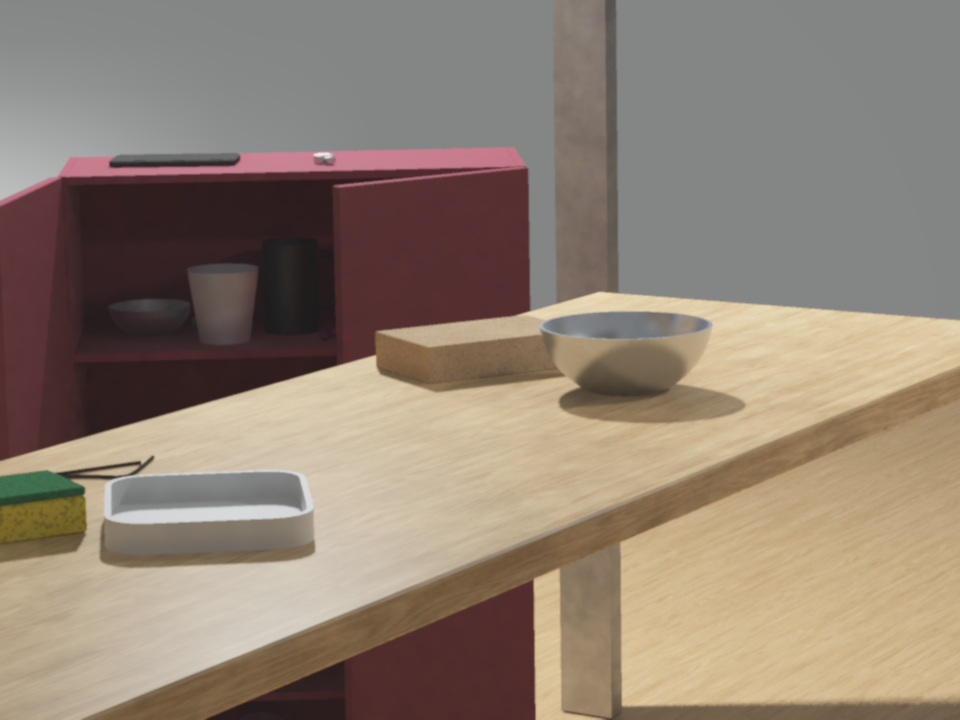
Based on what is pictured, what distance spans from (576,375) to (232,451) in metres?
0.343

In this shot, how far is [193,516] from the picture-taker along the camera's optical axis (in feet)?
7.171

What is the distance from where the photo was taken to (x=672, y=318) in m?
2.700

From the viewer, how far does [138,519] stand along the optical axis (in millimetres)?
2179

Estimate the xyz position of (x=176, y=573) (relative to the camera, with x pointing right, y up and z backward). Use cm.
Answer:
(-20.2, -14.2, -203.5)

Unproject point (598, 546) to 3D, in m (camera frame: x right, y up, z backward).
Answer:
(0.085, -0.134, -2.196)

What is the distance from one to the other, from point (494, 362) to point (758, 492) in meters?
3.090

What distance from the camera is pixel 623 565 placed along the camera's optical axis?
522.0 cm

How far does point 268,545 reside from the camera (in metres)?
2.096

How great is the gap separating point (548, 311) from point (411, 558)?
3.375 ft

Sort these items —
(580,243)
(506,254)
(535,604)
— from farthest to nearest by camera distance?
(535,604) > (580,243) > (506,254)

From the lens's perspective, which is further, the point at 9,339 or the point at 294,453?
the point at 9,339

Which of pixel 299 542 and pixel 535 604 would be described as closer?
pixel 299 542

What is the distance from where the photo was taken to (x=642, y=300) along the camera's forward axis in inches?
123.23

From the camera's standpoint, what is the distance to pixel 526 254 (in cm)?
362.3

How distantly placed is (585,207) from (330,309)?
1.720 ft

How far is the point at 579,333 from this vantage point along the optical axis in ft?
8.864

